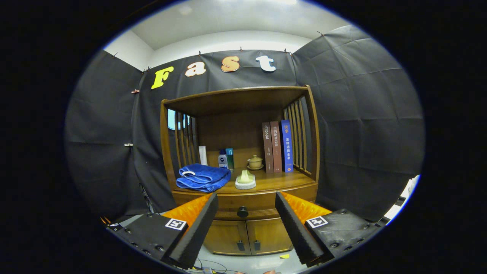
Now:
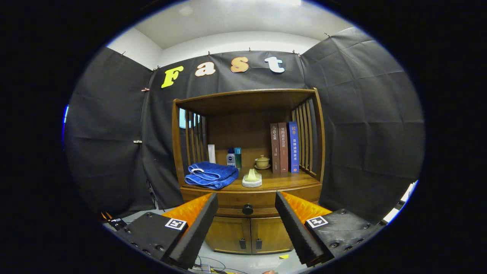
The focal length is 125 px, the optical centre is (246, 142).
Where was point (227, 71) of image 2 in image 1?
[217, 70]
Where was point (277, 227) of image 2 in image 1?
[274, 228]
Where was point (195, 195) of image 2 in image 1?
[187, 199]
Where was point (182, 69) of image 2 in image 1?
[172, 69]
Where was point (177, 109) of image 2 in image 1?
[165, 109]
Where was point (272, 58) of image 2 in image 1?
[263, 57]
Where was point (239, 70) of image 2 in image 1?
[230, 70]
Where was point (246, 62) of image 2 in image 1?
[237, 61]
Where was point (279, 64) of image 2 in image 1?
[270, 63]
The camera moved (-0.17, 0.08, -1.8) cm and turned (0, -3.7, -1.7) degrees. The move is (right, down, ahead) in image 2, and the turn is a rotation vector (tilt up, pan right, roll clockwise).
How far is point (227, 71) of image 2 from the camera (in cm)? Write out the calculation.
Same point in image 1: (217, 70)
Lens distortion: too large to triangulate
Depth by eye ≈ 109.6 cm
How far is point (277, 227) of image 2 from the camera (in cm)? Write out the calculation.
Same point in image 1: (274, 228)
Lens distortion: too large to triangulate
Depth by eye ≈ 38.7 cm
